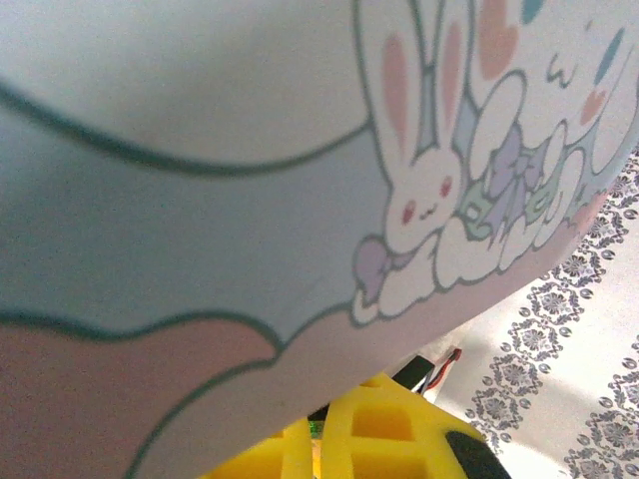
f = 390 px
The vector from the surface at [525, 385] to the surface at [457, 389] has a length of 9.7 cm.
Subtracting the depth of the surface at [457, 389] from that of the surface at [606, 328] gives -9.3 cm.
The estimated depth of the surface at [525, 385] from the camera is 55.7 cm.
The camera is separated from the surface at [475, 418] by 58.8 cm.
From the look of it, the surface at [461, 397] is 60.2 cm from the camera.
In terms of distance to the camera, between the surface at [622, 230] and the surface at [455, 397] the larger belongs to the surface at [455, 397].
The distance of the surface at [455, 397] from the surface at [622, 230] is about 33.4 cm.
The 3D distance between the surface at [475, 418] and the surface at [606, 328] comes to 22.2 cm.
